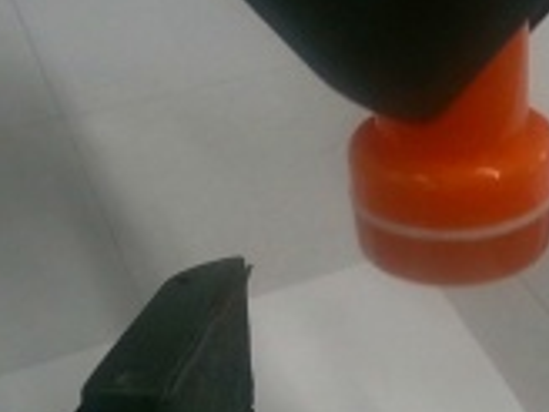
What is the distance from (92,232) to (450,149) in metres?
0.137

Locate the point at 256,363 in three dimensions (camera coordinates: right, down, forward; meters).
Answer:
(-0.004, 0.036, 0.168)

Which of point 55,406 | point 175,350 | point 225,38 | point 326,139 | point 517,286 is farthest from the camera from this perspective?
point 225,38

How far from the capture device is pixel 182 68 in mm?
256

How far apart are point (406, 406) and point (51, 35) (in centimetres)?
18.4

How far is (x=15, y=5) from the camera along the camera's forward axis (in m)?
0.283

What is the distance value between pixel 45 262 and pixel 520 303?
0.121 meters

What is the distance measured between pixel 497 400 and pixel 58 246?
0.117 m

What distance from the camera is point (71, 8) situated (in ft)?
0.927

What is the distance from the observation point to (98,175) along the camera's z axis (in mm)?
217

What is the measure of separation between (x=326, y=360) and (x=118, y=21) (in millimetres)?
162

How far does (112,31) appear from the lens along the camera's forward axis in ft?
0.889

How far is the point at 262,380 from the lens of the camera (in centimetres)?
16.5

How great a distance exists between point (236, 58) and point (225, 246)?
0.089m

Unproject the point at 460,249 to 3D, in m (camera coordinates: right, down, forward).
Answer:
(0.023, 0.005, 0.087)

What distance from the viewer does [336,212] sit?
0.670ft

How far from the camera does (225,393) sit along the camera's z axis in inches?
3.32

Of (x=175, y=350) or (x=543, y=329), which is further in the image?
(x=543, y=329)

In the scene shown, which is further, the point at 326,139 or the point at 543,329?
the point at 326,139

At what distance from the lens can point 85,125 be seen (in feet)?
0.765

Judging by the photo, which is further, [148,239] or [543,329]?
[148,239]

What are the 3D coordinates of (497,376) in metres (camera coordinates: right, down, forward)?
(0.052, 0.040, 0.163)

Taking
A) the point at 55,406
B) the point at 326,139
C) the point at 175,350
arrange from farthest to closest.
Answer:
the point at 326,139, the point at 55,406, the point at 175,350
